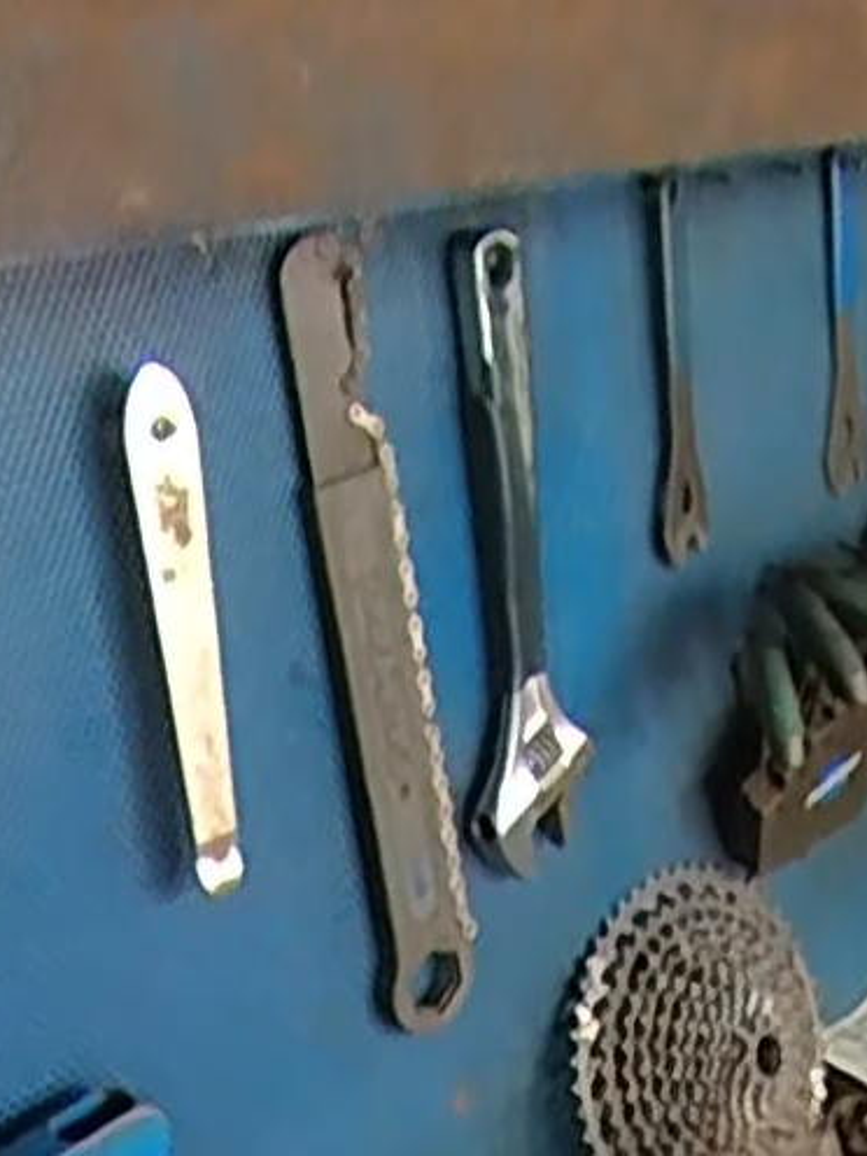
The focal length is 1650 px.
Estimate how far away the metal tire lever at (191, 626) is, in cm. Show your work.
Opposite edges: (151, 360), (218, 896)
Real span parallel to the image plane ≈ 19.5 cm
Span in pixels = √((218 - 151)² + (896 - 360)²) = 540 px
Distance = focal length × real span / span in pixels = 1650 × 19.5 / 540 = 59.6 cm
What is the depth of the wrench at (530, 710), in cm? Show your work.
Opposite edges: (514, 234), (514, 874)
Real span parallel to the image plane ≈ 29.0 cm
Span in pixels = 874 - 234 = 640 px
Distance = focal length × real span / span in pixels = 1650 × 29.0 / 640 = 74.8 cm
